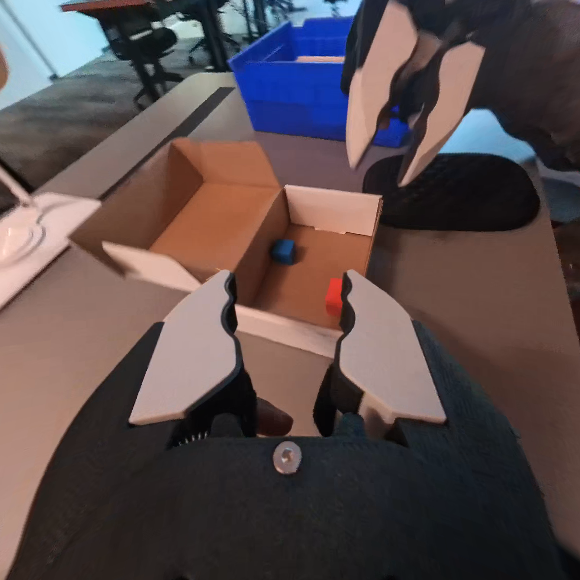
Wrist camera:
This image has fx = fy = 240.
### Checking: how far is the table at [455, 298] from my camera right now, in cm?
23.0 centimetres

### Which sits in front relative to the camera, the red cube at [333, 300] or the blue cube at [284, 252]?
the red cube

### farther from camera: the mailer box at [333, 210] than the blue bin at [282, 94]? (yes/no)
no

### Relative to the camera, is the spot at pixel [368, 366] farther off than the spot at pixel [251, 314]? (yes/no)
no

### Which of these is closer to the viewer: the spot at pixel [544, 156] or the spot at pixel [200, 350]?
the spot at pixel [200, 350]

